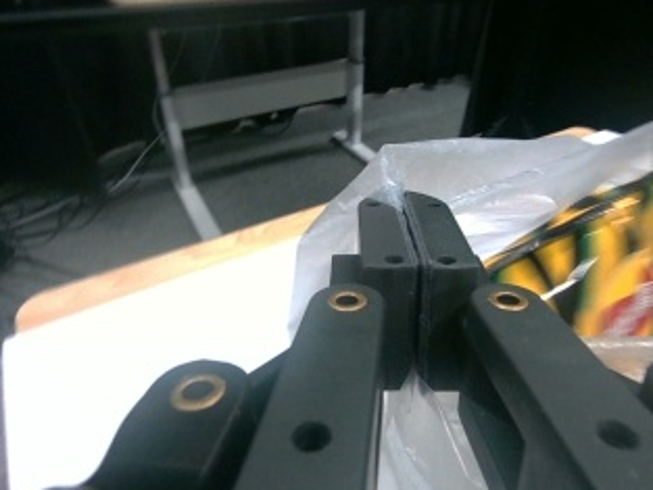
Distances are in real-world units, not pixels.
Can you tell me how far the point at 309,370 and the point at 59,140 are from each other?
1683 mm

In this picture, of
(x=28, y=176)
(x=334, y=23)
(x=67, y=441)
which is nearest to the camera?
(x=67, y=441)

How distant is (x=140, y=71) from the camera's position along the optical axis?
6.023 ft

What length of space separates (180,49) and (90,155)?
57.2 cm

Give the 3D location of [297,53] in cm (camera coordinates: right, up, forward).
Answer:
(-12.5, 85.0, 202.2)

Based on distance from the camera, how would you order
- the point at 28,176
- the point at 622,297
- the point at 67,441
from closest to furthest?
1. the point at 622,297
2. the point at 67,441
3. the point at 28,176

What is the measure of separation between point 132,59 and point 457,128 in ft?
4.919

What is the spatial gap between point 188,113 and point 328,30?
0.777 metres

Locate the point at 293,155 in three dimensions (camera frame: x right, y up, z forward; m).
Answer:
(-0.145, 0.404, 2.064)

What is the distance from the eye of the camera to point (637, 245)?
160mm

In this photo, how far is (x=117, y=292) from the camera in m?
0.420

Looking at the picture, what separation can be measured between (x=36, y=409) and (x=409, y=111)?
2.378m

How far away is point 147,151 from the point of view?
1.935m

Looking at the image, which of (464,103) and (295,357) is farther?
(464,103)

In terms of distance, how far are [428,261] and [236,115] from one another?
1.783m

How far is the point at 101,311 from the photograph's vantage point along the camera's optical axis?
0.379 m

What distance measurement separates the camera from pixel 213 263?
444mm

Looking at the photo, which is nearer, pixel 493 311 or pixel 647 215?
pixel 493 311

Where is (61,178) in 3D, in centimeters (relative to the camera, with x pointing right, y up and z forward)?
(-89.0, 22.6, 161.4)

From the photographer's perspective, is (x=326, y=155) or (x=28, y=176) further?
(x=326, y=155)

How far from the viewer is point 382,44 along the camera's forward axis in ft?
7.805

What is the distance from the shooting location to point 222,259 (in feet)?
1.474

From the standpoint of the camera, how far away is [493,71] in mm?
1420
